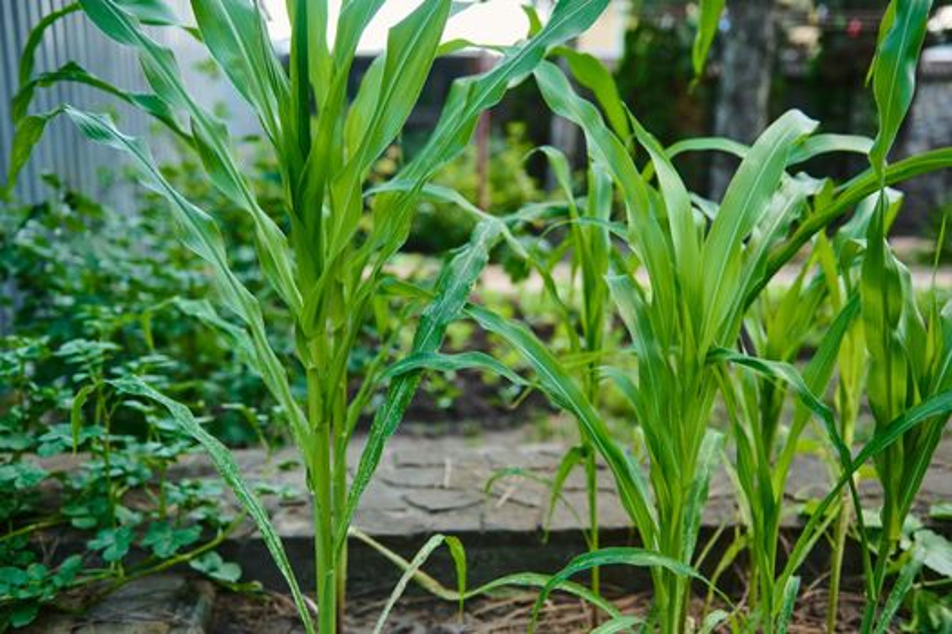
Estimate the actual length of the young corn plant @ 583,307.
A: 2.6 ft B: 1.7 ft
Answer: A
